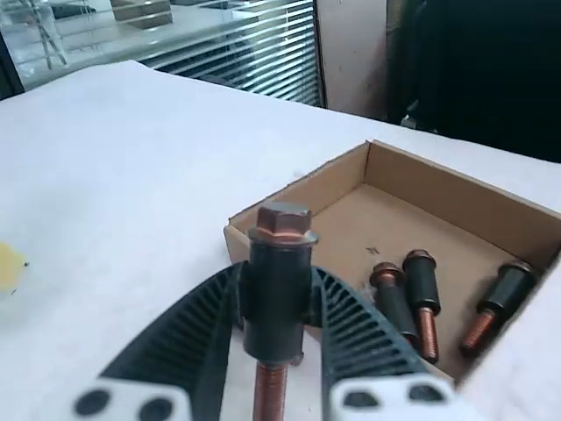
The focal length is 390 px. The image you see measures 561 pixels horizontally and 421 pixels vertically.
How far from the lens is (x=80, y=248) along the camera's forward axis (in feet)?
0.944

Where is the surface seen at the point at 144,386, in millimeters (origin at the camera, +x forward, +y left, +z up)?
(77, 28, -34)

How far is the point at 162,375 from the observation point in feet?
0.268

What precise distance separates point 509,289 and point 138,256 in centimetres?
24.1

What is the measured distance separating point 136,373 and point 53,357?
0.176 metres

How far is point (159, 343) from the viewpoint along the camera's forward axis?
0.091 meters

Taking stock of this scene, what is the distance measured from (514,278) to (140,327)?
0.224 m

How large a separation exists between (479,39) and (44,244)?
0.575m

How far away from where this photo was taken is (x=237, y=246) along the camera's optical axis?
0.237 meters

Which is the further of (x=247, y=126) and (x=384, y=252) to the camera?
(x=247, y=126)

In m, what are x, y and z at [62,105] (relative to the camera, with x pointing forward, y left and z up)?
(0.505, 0.286, 0.134)

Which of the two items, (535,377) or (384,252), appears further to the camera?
(384,252)

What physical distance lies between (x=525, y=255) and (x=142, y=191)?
11.83 inches

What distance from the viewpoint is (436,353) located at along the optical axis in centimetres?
20.9

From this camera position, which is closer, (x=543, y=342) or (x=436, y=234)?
(x=543, y=342)

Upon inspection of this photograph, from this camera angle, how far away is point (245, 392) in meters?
0.203

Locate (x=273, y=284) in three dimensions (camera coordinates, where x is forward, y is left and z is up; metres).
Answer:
(0.114, 0.004, -0.021)

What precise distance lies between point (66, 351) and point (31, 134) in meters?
0.317

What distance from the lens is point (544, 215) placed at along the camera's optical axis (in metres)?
0.248

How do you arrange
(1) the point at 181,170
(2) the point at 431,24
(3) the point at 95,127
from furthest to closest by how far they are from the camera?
(2) the point at 431,24 > (3) the point at 95,127 > (1) the point at 181,170

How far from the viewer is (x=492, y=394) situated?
0.655 feet

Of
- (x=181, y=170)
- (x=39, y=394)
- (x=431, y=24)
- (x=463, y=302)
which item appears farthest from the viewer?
(x=431, y=24)

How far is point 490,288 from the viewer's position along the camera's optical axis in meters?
0.240
